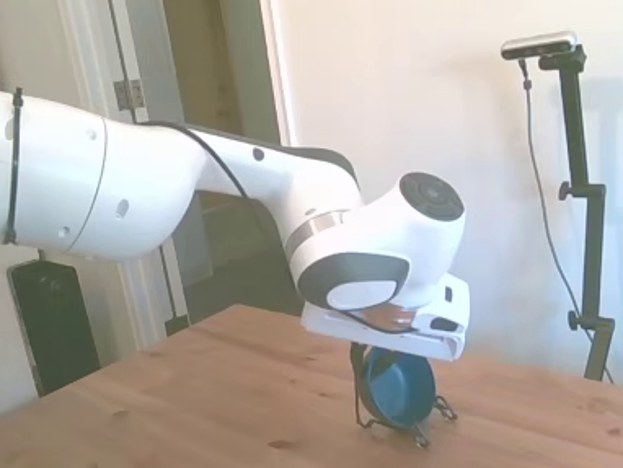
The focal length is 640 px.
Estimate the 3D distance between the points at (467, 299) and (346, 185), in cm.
20.3
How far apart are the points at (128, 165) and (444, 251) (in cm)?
31.2
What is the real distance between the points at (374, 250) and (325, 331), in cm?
21.1
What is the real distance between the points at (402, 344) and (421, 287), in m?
0.135
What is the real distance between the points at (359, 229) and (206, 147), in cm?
15.8
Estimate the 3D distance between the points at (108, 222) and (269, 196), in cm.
23.3
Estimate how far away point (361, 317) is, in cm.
75.0
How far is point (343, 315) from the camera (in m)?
0.753
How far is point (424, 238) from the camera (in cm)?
60.4
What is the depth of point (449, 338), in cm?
74.7
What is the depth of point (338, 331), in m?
0.773
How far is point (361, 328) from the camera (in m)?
0.762
